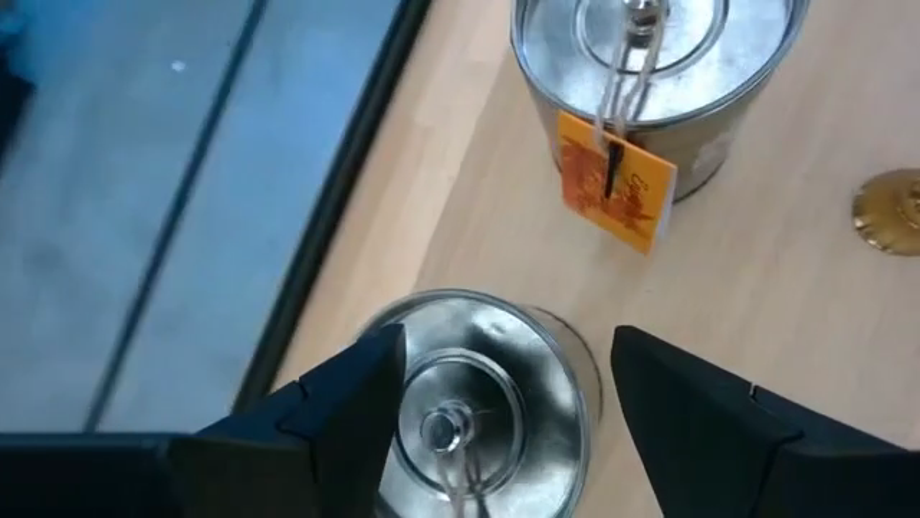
> distance gripper fingertips→the orange tag located at column 620, row 183, in centimeters? Tell me briefly.
Roughly 6.3 cm.
